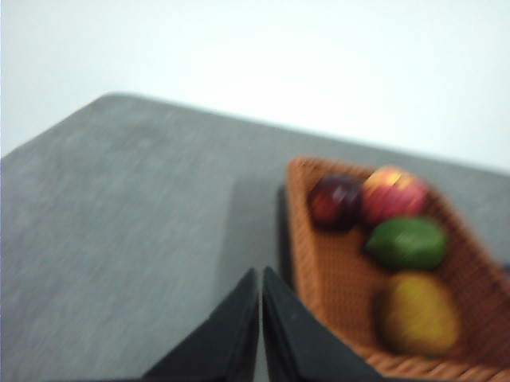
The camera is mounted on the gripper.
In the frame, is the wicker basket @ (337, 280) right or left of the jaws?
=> right
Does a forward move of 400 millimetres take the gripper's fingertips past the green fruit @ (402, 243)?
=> yes
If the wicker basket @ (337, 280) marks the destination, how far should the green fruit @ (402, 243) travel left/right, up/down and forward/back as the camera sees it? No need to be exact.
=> left 64 millimetres, then down 36 millimetres, then back 3 millimetres
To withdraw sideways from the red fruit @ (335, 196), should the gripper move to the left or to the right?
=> left
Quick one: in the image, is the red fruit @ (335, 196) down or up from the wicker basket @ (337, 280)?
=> up
